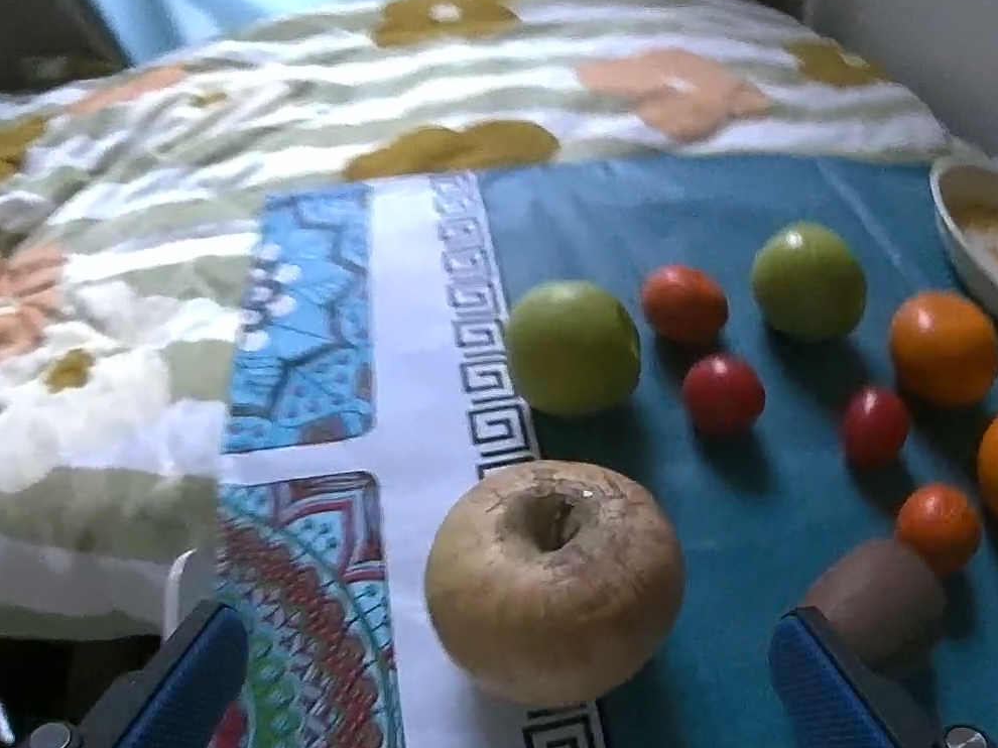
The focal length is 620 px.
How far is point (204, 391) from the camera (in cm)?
48.4
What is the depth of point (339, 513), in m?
0.224
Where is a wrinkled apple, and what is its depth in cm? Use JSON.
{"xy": [553, 586], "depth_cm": 14.7}
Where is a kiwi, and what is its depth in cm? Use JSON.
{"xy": [884, 606], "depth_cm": 16.4}
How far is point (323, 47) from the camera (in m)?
0.881
